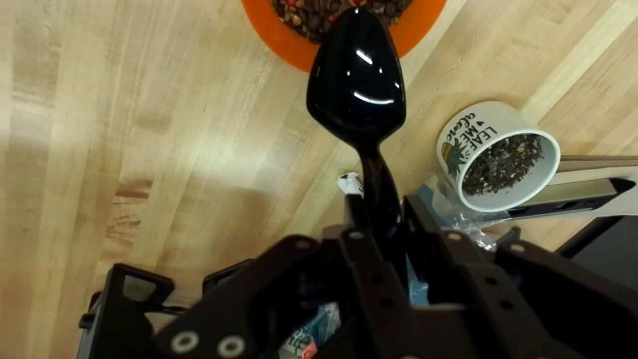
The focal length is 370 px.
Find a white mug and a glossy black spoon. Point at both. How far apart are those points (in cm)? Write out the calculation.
White mug: at (488, 122), depth: about 27.6 cm
Glossy black spoon: at (355, 98), depth: about 16.9 cm
Gap in the image plane: about 11.1 cm
Depth gap = 27.6 - 16.9 = 10.7 cm
Total distance = sqrt(gap in the image plane^2 + depth gap^2) = sqrt(11.1^2 + 10.7^2) = 15.4 cm
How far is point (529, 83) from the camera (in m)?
0.304
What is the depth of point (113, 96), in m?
0.264
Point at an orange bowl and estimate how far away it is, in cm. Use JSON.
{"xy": [289, 45], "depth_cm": 22.3}
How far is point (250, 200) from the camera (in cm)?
34.3
